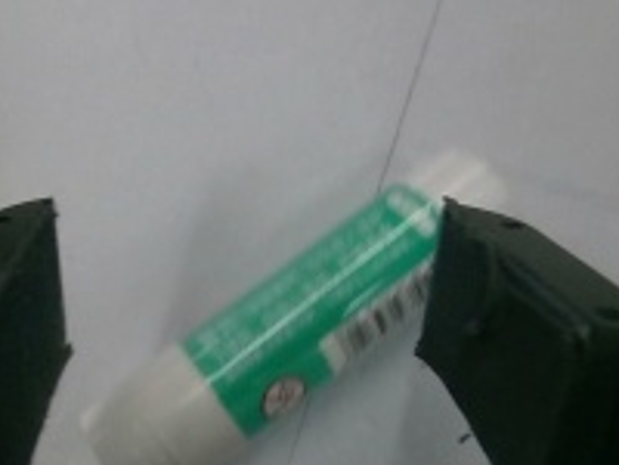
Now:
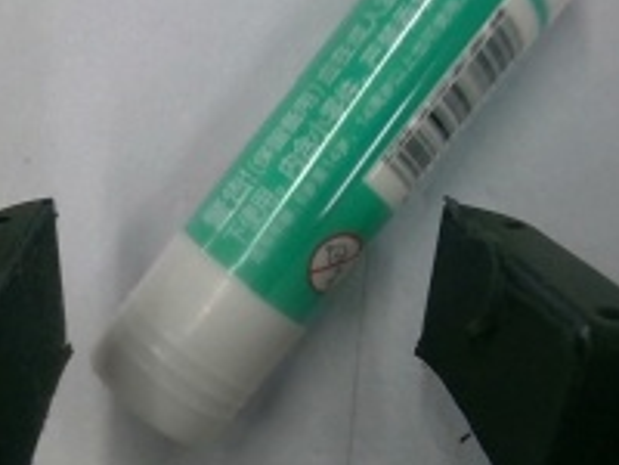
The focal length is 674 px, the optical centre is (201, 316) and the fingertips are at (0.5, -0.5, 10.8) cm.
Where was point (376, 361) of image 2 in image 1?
out of view
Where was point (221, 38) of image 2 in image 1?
[242, 215]
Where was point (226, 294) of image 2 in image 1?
[199, 396]
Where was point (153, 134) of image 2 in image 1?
[173, 268]
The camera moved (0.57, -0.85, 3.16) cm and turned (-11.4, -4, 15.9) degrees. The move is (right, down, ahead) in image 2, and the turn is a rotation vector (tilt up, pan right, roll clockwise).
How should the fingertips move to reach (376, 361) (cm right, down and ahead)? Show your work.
Same point in image 1: out of view, so can't triangulate
Depth by eye: about 11.9 cm
Right of the camera = (x - centre x) * depth / focal length = (376 - 201) * 11.9 / 674 = 3.1 cm
Down from the camera = (y - centre y) * depth / focal length = (361 - 316) * 11.9 / 674 = 0.8 cm
From the fingertips = (right, down, depth) - fingertips = (3.1, 0.8, 11.9) - (0.5, -0.5, 10.8) = (2.6, 1.3, 1.1) cm
Between the fingers? maybe
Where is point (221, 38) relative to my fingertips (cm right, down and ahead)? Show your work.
Same point in image 1: (242, 215)
Lens distortion: small
Without the rotation = (242, 215) rotated by (11.4, 4, -15.9) degrees = (242, 58)
Parallax in x = 242 - 221 = 21 px
Pixels from centre = 242 - 201 = 41 px
Depth = (focal length * move right - pixels from centre * move ahead) / parallax = (674 * 0.57 - 41 * 3.16) / 21 = (384.18 - 129.56) / 21 = 254.62 / 21 = 12.1 cm
Right of the camera = (x - centre x) * depth / focal length = (221 - 201) * 12.1 / 674 = 0.4 cm
Down from the camera = (y - centre y) * depth / focal length = (38 - 316) * 12.1 / 674 = -5.0 cm
From the fingertips = (right, down, depth) - fingertips = (0.4, -5.0, 12.1) - (0.5, -0.5, 10.8) = (-0.1, -4.5, 1.3) cm
Between the fingers? no
